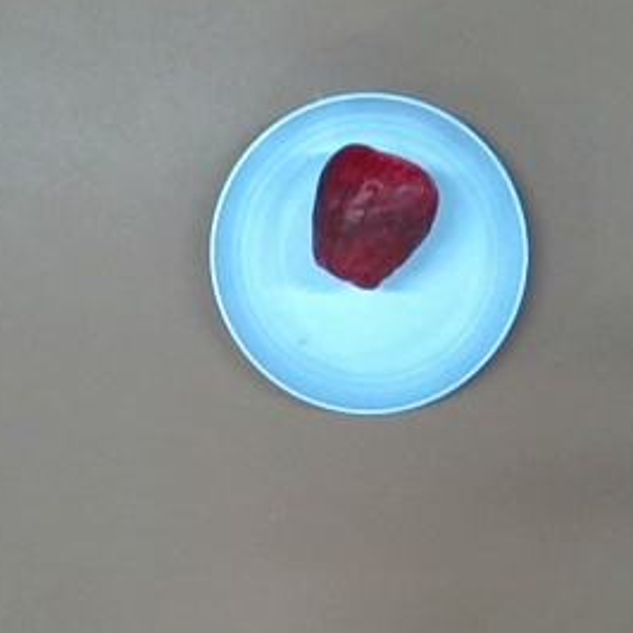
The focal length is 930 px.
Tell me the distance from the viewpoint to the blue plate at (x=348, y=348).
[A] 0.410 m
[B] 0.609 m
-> B
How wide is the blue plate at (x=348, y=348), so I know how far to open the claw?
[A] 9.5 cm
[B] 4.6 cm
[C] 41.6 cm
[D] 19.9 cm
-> D
